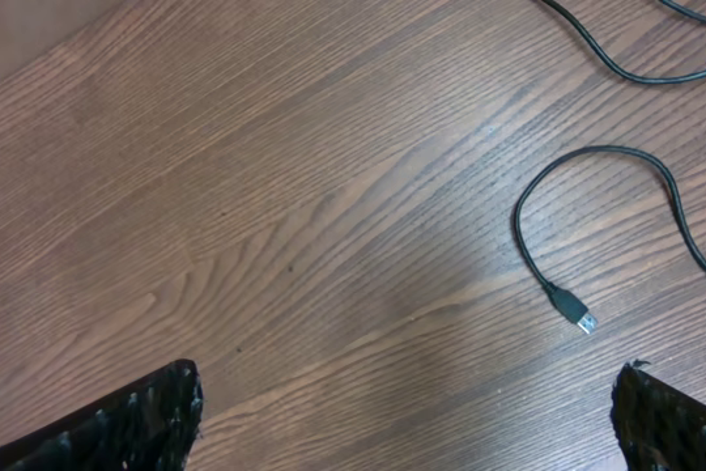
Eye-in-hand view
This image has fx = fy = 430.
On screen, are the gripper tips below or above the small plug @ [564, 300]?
below

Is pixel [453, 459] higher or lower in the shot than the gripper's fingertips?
lower

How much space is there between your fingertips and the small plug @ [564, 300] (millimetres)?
259 millimeters

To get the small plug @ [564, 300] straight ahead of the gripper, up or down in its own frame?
down

